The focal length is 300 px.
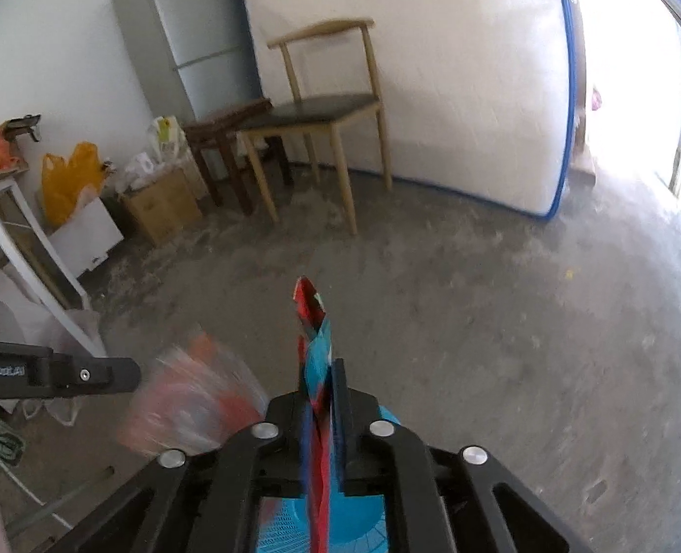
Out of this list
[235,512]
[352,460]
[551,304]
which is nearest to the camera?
[235,512]

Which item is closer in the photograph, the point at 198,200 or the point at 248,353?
the point at 248,353

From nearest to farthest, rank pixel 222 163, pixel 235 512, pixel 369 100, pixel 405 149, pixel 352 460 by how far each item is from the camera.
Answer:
pixel 235 512
pixel 352 460
pixel 369 100
pixel 405 149
pixel 222 163

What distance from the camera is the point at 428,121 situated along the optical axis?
3.207 ft

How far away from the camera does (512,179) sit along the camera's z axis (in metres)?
0.916

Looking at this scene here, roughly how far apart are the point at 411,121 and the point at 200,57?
1.103 m

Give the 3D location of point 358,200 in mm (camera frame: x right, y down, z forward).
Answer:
(71, -295, 1157)

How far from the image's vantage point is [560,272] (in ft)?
2.387

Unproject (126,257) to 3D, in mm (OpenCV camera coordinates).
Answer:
(-1034, -112, 1203)

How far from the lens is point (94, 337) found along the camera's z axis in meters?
0.774

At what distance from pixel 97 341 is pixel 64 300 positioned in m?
0.506

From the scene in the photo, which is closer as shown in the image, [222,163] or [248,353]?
[248,353]

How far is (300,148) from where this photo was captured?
1.425 metres

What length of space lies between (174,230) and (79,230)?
0.540 m

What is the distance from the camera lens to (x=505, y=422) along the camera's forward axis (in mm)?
470

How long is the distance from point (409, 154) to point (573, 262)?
72.9 centimetres

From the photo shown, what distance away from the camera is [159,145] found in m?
1.393

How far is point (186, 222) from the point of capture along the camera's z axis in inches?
49.73

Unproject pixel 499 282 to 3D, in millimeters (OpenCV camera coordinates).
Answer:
(431, 10, 740)

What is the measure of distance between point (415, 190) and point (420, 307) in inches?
24.18

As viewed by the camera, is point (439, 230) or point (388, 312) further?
point (439, 230)

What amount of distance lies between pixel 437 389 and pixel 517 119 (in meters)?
0.870

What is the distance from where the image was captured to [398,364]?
61.6 cm
